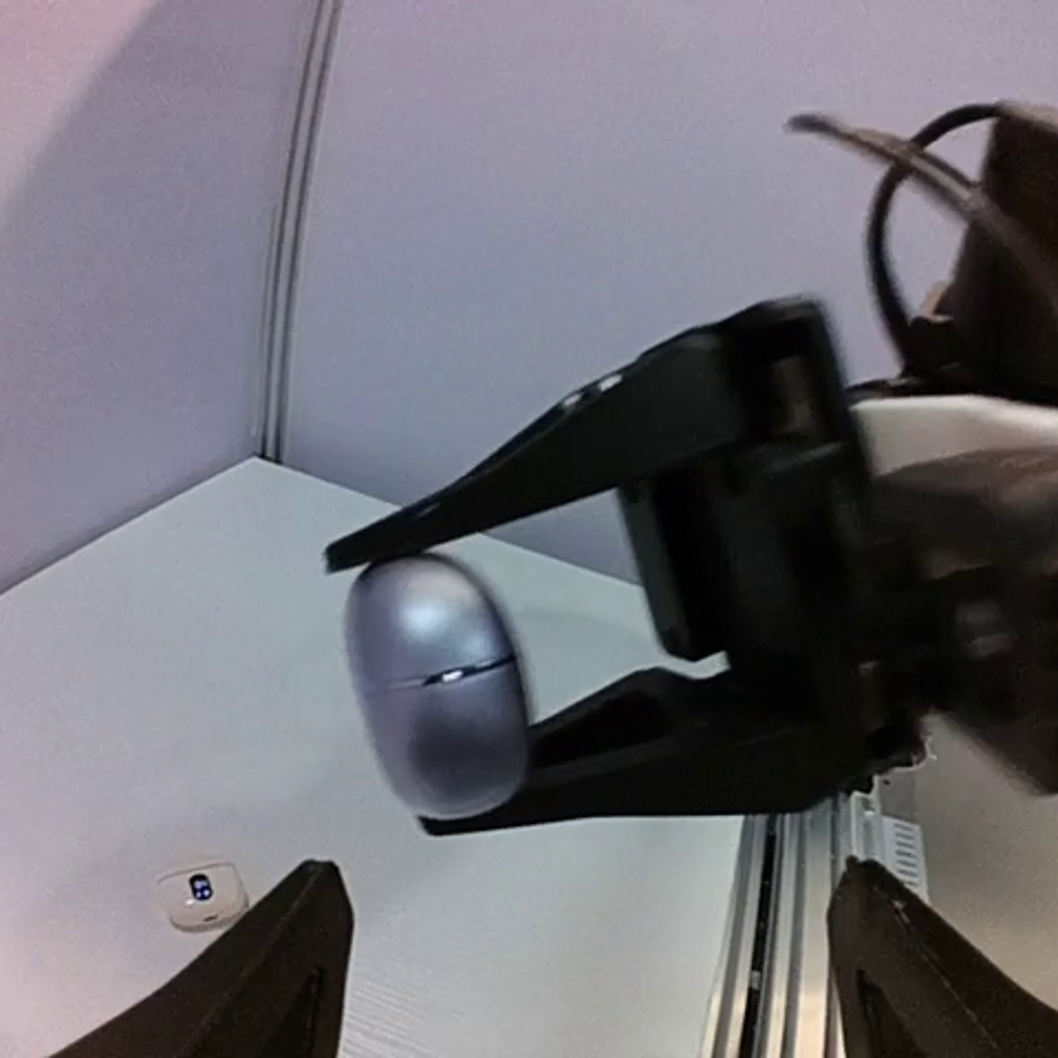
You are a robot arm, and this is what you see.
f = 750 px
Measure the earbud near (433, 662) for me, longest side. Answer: 1.8 inches
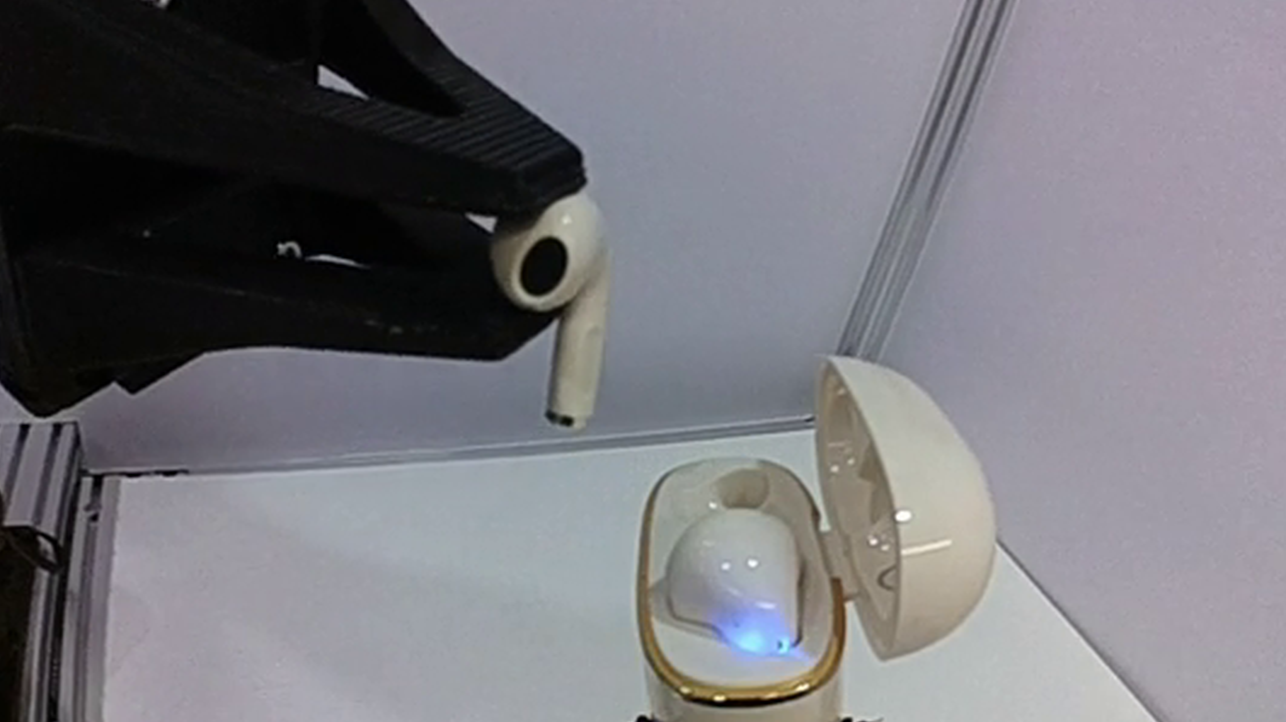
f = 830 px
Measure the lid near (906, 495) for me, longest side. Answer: 1.2 inches
